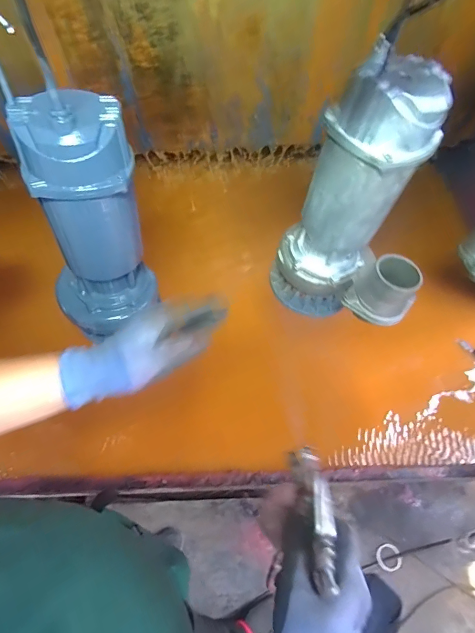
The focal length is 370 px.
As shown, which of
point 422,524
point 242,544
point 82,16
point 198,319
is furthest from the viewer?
point 422,524

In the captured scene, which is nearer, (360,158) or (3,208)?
(360,158)

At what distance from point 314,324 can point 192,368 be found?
1.534ft

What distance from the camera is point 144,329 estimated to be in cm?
39.5

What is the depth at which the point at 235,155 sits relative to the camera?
1.542m

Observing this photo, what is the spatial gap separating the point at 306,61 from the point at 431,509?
1608mm

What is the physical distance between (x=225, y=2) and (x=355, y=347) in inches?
41.55

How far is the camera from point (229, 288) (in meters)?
1.402

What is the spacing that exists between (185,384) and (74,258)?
875mm

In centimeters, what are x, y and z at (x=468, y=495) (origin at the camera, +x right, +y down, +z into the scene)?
(87.7, 68.0, 141.5)

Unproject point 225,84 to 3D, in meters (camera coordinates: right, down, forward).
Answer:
(-0.036, -0.707, 1.134)

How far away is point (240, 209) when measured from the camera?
1.478 metres

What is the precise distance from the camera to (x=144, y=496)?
130.5 cm

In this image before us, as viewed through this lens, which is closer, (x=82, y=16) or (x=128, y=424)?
(x=82, y=16)

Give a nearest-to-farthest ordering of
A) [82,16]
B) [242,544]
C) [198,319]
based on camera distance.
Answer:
[198,319] < [82,16] < [242,544]

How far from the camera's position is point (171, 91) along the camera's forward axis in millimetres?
1144

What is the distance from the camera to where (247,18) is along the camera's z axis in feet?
3.207

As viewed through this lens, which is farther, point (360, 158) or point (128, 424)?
point (128, 424)

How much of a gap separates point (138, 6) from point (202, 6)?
0.166m

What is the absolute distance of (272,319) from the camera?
1.367m

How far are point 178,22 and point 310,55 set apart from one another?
1.215 feet

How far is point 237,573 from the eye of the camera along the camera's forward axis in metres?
1.218

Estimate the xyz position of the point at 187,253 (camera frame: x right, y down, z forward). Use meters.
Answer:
(-0.196, -0.244, 1.446)
